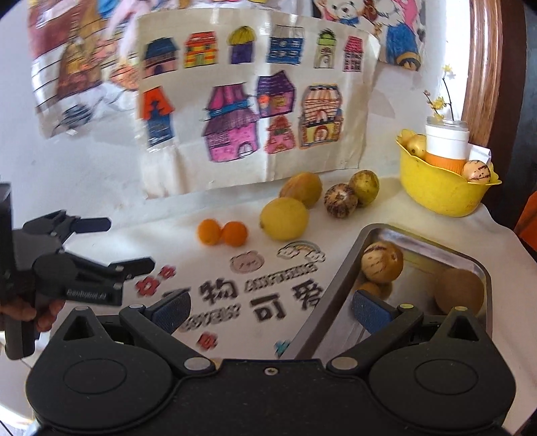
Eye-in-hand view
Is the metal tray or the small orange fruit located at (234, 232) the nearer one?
The metal tray
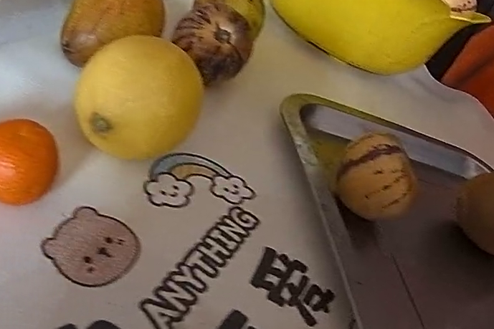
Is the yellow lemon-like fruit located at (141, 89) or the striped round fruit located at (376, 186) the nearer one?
The yellow lemon-like fruit
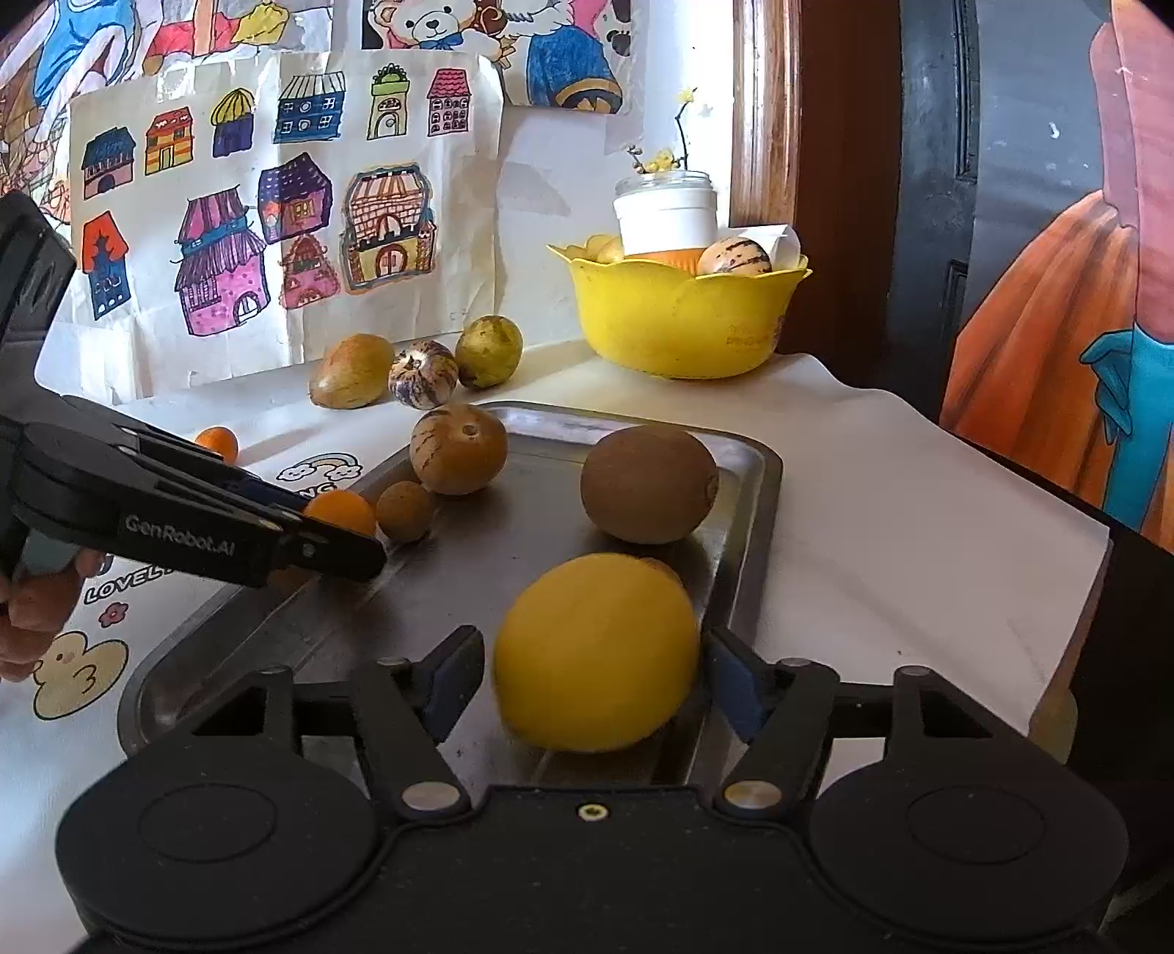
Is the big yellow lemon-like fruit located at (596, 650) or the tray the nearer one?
The big yellow lemon-like fruit
